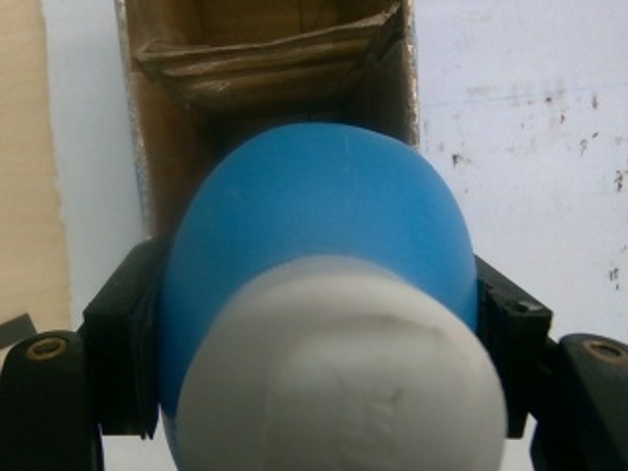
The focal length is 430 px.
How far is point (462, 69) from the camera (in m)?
0.305
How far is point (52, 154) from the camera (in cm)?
34.7
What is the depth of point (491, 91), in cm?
30.5
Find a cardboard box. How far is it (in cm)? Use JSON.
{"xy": [246, 65], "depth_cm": 18.6}
